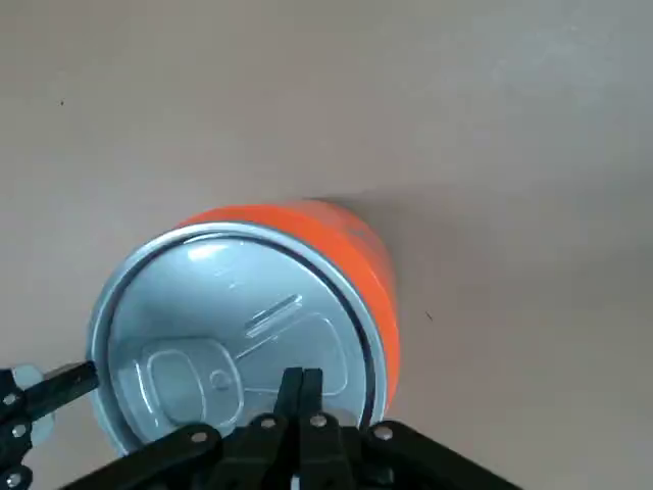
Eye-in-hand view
the surface at <128, 35> camera depth = 404 millimetres
the surface at <485, 35> camera range = 359 millimetres
the surface at <100, 52> observed depth = 410 millimetres
range the surface at <574, 37> to the surface at <41, 63> = 532 millimetres
the surface at <531, 445> camera range = 397 millimetres
